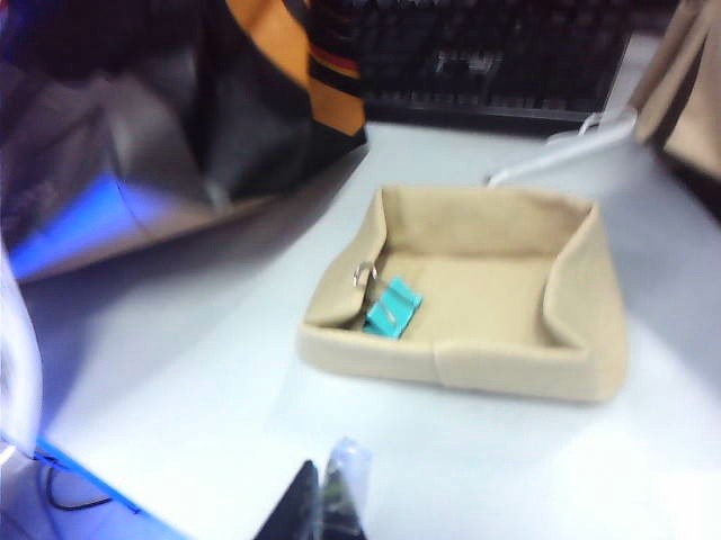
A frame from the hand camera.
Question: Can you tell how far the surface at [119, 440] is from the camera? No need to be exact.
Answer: 260 mm

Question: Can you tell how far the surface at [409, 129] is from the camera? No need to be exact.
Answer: 413 mm

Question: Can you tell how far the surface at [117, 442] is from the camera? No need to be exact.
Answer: 259 mm

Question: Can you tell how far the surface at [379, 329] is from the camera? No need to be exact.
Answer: 263 mm

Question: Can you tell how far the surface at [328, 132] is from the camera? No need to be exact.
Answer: 343 mm

